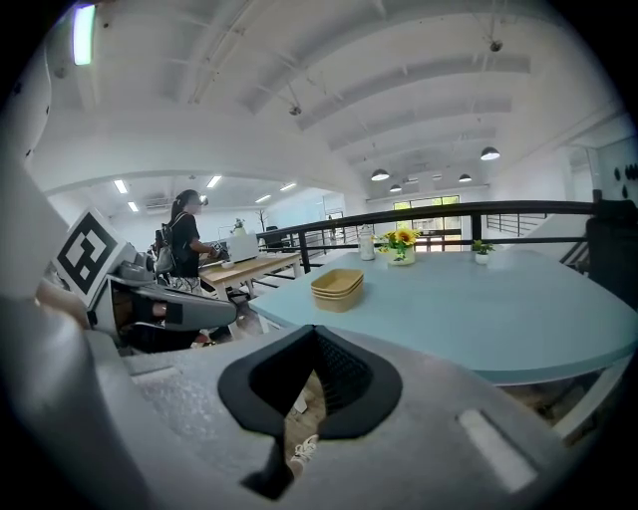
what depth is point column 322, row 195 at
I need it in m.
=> 5.600 m from the camera.
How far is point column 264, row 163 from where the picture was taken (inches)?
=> 105.6 in or so.
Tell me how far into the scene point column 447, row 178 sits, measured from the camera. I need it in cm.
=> I'd say 420.0 cm.
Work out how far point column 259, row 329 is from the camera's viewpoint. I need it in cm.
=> Roughly 153.1 cm.
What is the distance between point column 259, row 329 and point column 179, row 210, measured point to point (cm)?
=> About 144.0 cm apart.
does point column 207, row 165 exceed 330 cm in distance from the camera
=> nope
